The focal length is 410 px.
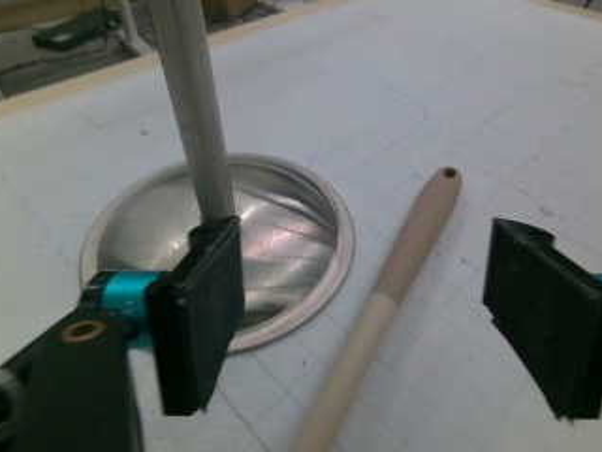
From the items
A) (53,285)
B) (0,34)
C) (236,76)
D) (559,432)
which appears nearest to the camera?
(559,432)

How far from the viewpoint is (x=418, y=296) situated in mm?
204

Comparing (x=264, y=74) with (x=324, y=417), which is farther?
(x=264, y=74)

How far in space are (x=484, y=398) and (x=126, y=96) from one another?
337 mm

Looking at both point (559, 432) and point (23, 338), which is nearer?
point (559, 432)

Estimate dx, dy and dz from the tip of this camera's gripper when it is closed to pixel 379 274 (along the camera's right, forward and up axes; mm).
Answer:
(22, 87, -16)

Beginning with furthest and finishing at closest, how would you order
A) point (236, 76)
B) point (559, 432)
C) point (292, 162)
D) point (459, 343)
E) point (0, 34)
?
point (0, 34)
point (236, 76)
point (292, 162)
point (459, 343)
point (559, 432)

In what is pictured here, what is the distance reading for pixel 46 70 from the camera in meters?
1.80

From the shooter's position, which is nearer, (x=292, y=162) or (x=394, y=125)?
(x=292, y=162)

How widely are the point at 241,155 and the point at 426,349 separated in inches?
6.88

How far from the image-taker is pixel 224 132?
1.015 feet

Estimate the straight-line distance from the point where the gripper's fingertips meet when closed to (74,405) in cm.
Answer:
7.6

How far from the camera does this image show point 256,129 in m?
0.31

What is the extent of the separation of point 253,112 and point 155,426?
237 mm

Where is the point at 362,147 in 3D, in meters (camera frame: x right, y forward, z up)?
(0.045, 0.294, 0.057)

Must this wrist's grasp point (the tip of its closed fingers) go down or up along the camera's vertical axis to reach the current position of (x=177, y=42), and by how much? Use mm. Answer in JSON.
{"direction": "up", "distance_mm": 75}

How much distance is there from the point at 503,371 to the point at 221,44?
391 mm

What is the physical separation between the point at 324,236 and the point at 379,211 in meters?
0.04

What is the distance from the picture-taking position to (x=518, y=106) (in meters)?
0.33

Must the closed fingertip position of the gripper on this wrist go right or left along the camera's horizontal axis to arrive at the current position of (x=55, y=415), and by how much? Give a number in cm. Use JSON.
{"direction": "left", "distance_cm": 4.7}

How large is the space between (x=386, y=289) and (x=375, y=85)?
231 mm

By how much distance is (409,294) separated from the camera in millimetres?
205

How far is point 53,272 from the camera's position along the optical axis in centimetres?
22.0

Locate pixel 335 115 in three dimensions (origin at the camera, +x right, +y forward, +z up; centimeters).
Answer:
(2.8, 32.4, 8.8)

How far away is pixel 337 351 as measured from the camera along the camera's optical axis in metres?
0.18

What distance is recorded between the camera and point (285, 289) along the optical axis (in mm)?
205

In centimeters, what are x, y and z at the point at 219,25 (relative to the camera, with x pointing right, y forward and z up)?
(-42.0, 212.8, 103.5)
